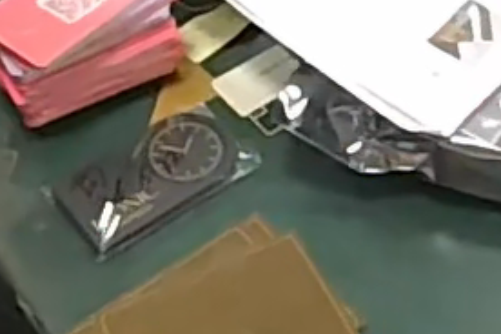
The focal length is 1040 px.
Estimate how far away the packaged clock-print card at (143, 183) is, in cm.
51.7
